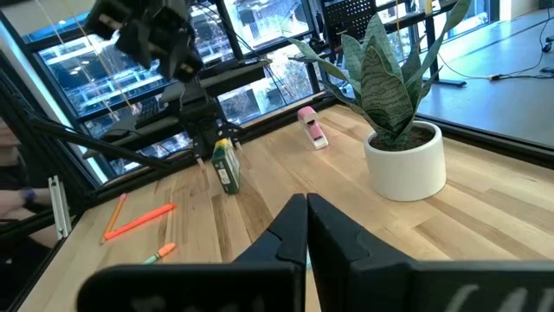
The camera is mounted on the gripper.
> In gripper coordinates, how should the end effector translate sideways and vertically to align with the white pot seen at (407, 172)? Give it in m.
Move the gripper 0.141 meters right and 0.081 meters down.
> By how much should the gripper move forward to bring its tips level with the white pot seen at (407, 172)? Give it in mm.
I'd say 219 millimeters.
